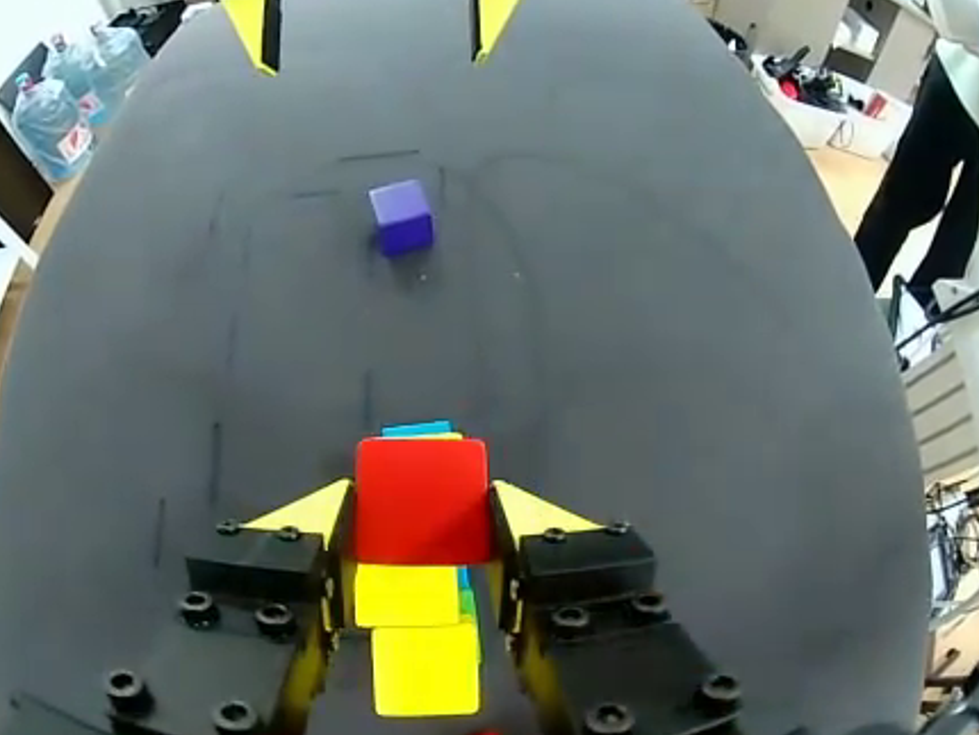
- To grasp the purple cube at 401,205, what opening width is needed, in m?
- 0.031 m
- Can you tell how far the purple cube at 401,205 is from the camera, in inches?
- 10.6 in
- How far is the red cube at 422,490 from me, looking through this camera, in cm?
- 10.5 cm
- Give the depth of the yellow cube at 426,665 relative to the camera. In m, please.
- 0.110 m
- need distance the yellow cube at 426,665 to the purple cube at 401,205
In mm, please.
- 227 mm
